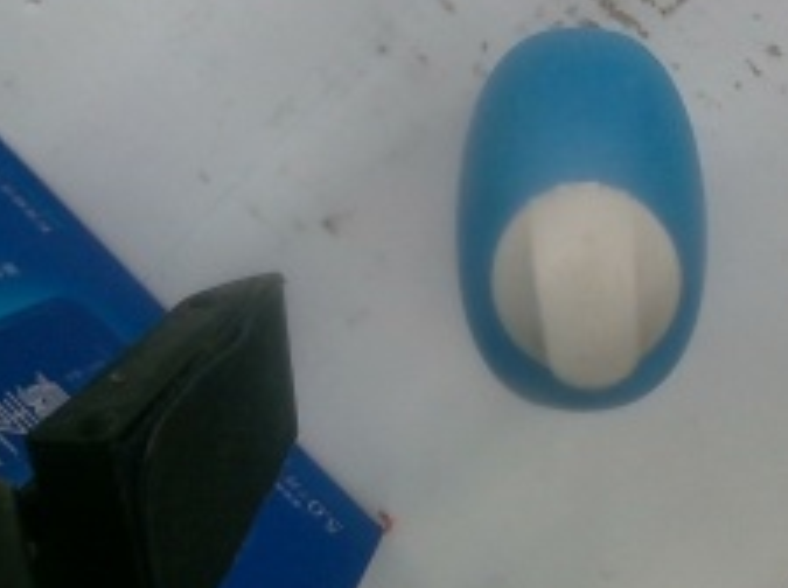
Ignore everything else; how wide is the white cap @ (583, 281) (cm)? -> 3.2
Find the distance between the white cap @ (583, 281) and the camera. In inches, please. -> 4.9
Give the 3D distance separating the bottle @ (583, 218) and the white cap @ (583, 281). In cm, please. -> 1.1
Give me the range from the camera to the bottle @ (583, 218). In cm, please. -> 12.7
